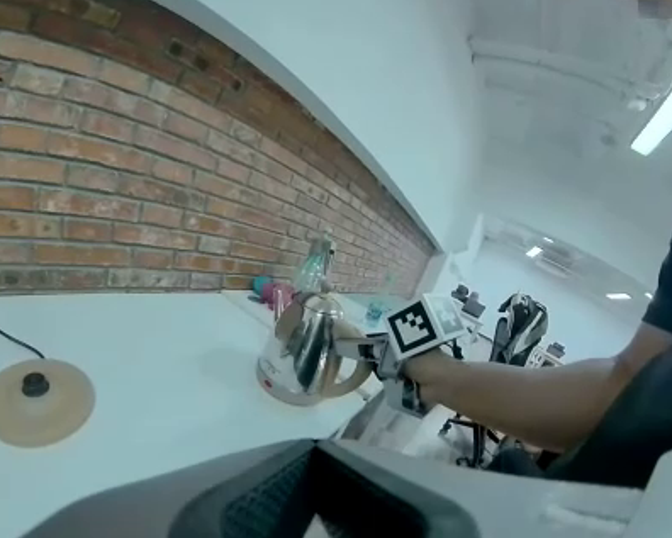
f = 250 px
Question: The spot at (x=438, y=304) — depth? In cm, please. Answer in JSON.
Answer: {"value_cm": 32.2}

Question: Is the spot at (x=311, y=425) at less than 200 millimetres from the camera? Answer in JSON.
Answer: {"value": false}

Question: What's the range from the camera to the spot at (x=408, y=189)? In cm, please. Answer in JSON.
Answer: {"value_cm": 145.8}

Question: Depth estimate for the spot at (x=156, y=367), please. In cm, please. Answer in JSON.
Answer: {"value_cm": 36.2}

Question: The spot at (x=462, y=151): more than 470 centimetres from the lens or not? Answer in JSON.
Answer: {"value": false}

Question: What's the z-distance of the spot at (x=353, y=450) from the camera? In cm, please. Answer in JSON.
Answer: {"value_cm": 8.8}

